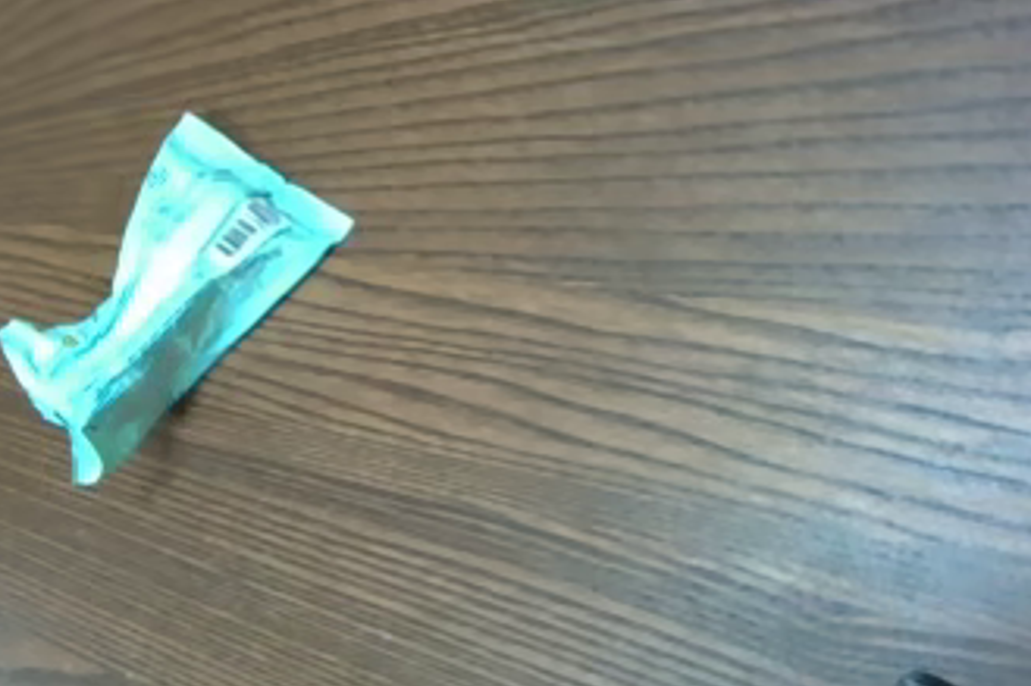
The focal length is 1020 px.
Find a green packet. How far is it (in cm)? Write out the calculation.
Position in the image: (227, 236)
Endpoints: (45, 413), (270, 169)
Apparent size = √((270 - 45)² + (413 - 169)²) = 332 px
Actual size ≈ 11.8 cm
Distance from the camera = focal length · actual size / apparent size = 1020 · 11.8 / 332 = 36.3 cm
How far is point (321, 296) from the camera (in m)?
0.36
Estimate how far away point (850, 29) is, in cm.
27.6
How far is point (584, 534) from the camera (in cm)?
29.2
